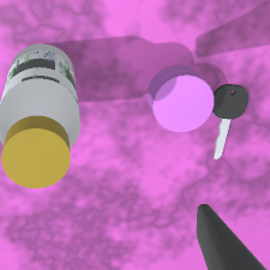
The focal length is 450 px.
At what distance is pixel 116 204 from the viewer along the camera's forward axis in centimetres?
35.1

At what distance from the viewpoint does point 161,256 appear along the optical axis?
380mm

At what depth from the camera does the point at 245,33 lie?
30.4 centimetres

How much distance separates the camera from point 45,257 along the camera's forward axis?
1.188ft
